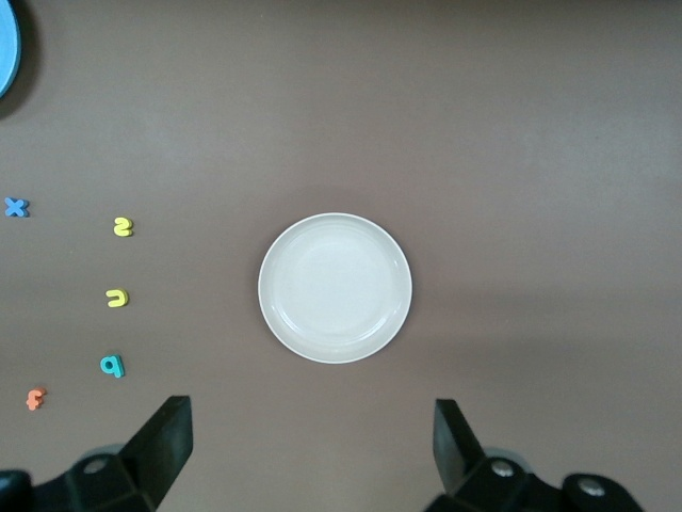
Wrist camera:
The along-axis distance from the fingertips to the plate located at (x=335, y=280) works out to 15.2in.
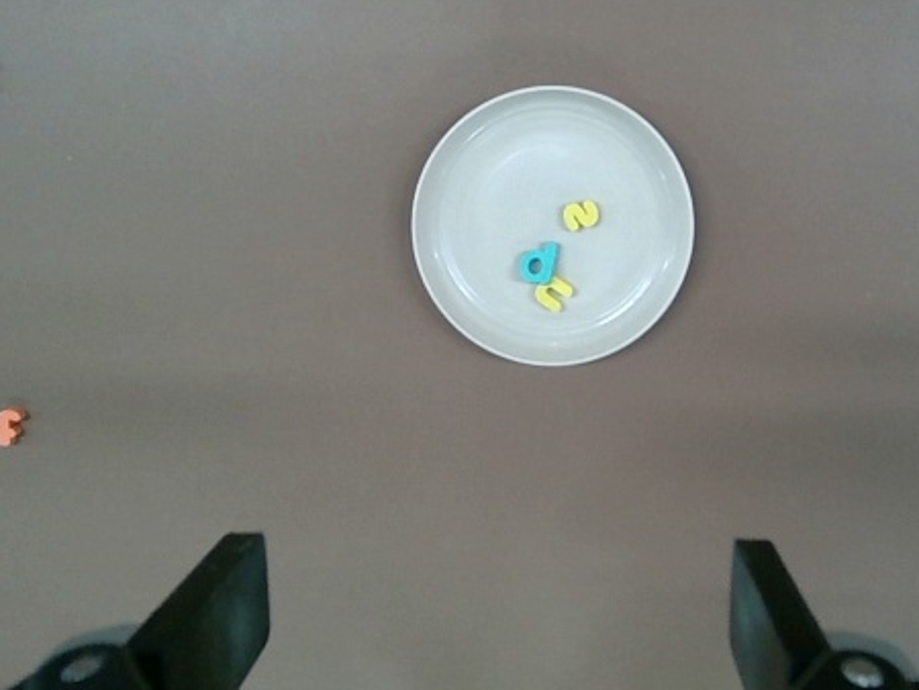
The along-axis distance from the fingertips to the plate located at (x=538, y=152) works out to 16.3in.
